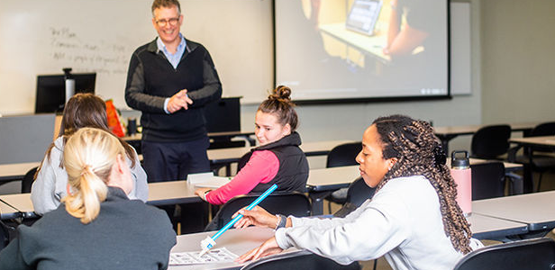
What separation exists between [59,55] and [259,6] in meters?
2.43

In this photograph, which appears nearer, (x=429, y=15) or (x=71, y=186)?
(x=71, y=186)

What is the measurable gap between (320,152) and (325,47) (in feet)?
10.4

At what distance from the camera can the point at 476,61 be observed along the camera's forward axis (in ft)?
29.5

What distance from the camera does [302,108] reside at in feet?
26.1

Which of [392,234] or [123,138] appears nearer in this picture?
[392,234]

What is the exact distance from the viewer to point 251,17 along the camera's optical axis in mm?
7632

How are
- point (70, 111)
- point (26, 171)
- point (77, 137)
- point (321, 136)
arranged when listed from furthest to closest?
point (321, 136) → point (26, 171) → point (70, 111) → point (77, 137)

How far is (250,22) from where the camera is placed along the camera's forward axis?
7.63 m

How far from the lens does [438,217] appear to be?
178 centimetres

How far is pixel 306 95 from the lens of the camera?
7.89 meters

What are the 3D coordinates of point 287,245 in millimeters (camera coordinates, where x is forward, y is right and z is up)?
(1874, 31, -331)

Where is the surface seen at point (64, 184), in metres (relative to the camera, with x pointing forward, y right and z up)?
(2.69, -0.92, -0.21)

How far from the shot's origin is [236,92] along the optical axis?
7631mm

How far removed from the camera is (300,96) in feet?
25.8

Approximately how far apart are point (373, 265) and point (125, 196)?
2881mm

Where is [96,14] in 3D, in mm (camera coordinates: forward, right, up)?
(6981, -2021, 1346)

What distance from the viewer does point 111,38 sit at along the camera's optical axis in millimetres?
7032

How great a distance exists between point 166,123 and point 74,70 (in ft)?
12.0

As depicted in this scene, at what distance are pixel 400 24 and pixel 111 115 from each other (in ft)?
13.8

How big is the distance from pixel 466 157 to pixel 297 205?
0.79 m

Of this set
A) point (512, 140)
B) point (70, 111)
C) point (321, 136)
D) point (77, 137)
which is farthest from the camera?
point (321, 136)
